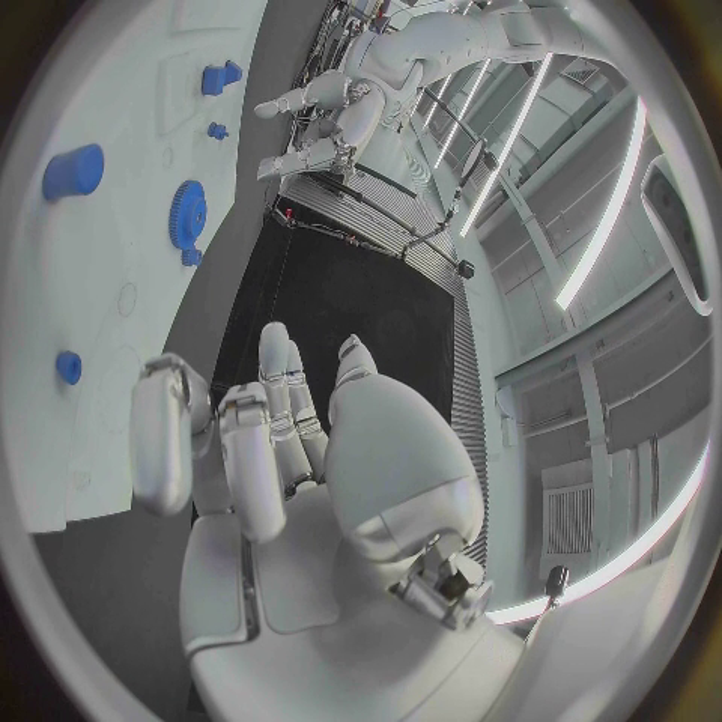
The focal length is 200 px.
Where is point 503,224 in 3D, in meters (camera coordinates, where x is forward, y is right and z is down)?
(2.325, 2.246, -1.647)

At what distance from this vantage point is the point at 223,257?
0.341 m

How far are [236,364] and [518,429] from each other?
7.972 ft

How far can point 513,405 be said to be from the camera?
5.576 ft

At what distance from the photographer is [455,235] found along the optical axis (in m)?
2.280

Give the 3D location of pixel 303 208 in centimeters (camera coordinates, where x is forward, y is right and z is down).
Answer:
(91.3, -26.4, -62.6)

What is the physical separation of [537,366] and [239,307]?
2328 millimetres

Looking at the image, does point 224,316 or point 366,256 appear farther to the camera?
point 366,256

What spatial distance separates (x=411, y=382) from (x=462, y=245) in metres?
2.066

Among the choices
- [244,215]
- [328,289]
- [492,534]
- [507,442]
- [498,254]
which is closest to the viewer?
[244,215]

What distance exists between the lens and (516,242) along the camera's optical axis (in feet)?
7.009

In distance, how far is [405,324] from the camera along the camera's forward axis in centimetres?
115.3

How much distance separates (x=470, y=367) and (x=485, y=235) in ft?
7.438

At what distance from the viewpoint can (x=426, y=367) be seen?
1.186m

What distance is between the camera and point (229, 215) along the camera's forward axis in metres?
0.304

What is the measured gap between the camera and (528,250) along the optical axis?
1.961m

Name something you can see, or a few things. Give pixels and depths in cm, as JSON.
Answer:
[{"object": "toothed blue disc", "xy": [188, 215], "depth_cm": 14.8}]

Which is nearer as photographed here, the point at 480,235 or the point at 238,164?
the point at 238,164
